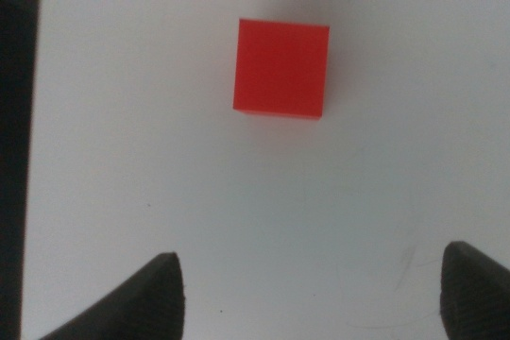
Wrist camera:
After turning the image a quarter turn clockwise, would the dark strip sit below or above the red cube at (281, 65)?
above
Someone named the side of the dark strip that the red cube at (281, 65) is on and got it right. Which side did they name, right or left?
right
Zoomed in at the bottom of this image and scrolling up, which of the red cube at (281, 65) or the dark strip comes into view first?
the dark strip
